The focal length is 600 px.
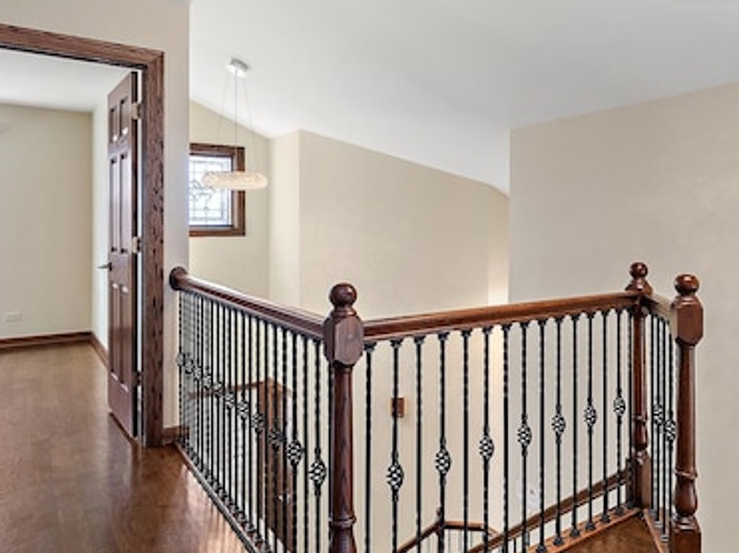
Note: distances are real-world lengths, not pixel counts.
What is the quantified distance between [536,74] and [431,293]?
12.0ft

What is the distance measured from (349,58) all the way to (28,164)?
3.49 meters

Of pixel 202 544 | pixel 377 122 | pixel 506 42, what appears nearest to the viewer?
pixel 202 544

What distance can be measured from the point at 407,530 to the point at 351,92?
14.2 feet

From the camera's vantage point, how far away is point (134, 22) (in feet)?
10.3

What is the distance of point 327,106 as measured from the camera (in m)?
5.72

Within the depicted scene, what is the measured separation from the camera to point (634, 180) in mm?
3824

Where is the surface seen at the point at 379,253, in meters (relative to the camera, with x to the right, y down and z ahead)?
(0.15, -0.28, 7.00)

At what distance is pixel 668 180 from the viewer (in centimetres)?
359

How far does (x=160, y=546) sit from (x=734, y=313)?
307 centimetres

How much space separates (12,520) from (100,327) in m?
3.47

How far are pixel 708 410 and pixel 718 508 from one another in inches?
22.3

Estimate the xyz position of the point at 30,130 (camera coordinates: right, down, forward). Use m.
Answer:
(-3.14, -1.41, 6.11)

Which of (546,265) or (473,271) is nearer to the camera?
(546,265)

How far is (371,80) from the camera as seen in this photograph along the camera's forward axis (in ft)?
15.5

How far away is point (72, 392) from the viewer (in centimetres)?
449

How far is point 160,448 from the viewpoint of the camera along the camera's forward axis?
10.8 ft

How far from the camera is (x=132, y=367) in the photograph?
3448 millimetres

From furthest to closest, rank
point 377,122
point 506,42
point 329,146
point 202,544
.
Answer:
1. point 329,146
2. point 377,122
3. point 506,42
4. point 202,544

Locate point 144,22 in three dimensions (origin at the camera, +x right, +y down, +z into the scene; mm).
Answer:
(-1118, -1296, 3161)

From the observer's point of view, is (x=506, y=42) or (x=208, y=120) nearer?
(x=506, y=42)

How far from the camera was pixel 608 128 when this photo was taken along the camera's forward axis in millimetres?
3992

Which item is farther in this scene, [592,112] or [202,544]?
[592,112]
